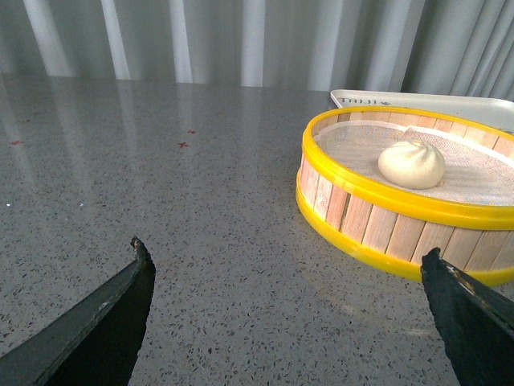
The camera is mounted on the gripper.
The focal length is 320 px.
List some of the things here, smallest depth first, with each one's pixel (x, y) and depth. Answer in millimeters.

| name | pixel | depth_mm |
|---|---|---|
| round wooden steamer basket | [389, 228] | 224 |
| white plastic tray | [496, 113] | 654 |

